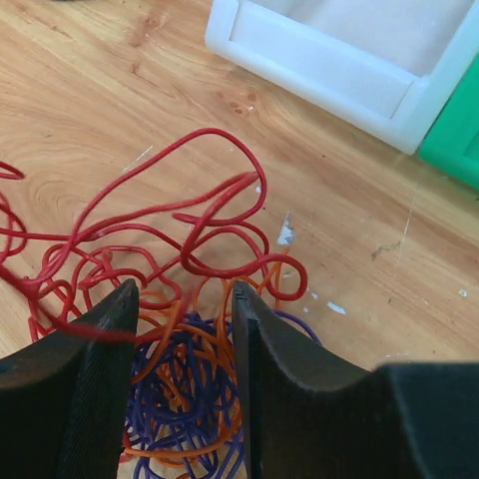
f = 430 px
Along the tool axis, the white bin at pixel (x=373, y=57) sits beyond the tool tip by 0.096 meters.
